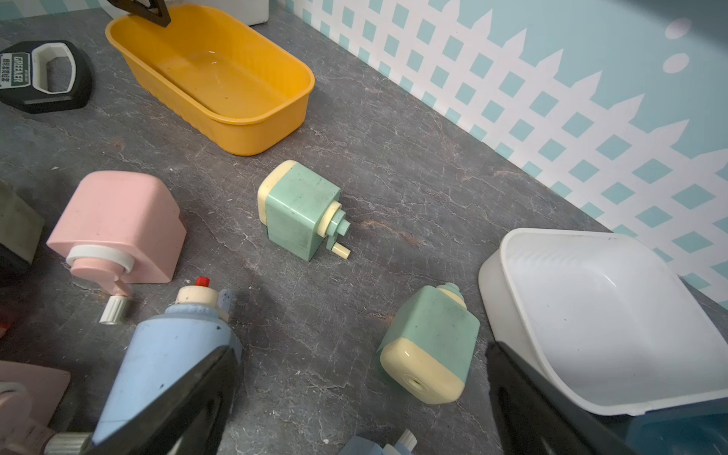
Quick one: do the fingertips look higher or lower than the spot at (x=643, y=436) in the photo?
The fingertips are higher in the photo.
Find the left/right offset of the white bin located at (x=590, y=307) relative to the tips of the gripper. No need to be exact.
About 0.30 metres right, I think.
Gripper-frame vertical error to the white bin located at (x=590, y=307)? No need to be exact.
Move the gripper 0.16 metres down.
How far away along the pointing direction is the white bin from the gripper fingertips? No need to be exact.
About 0.19 metres.
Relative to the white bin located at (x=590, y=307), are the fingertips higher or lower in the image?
In the image, the fingertips appear lower than the white bin located at (x=590, y=307).
